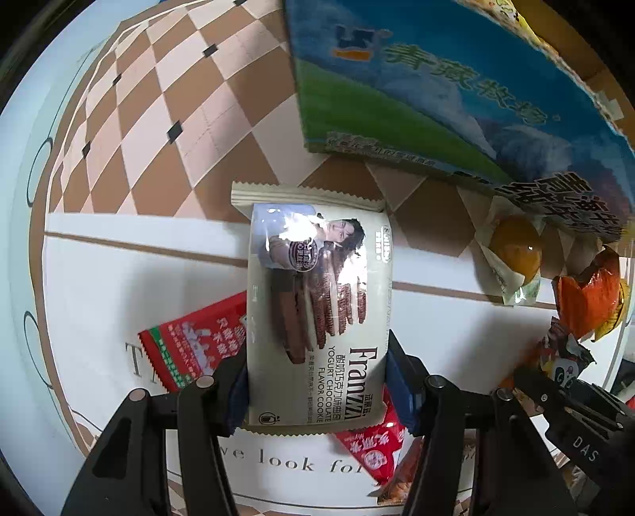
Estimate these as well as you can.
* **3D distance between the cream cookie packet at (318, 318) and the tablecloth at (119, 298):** 14.1 centimeters.
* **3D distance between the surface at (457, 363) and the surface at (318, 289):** 10.9 centimeters.
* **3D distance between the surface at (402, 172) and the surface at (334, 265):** 7.1 centimeters.
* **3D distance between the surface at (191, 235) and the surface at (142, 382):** 11.7 centimeters.
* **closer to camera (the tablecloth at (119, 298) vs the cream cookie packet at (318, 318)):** The cream cookie packet.
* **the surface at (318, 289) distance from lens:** 8.8 centimeters.
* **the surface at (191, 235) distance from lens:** 12.1 centimeters.
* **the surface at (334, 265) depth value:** 8.9 centimeters.
